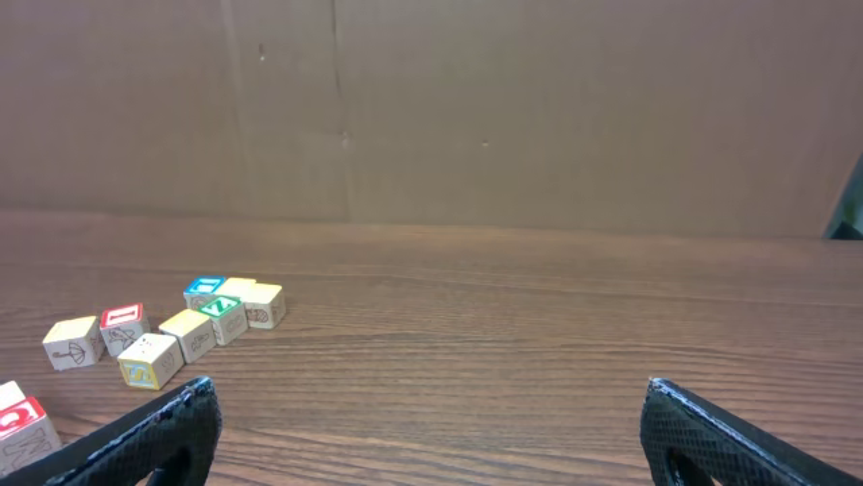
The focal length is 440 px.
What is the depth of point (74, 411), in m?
0.32
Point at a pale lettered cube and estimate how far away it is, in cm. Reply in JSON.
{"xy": [151, 359], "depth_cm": 33.3}
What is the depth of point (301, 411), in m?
0.32
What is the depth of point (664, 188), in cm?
58.2
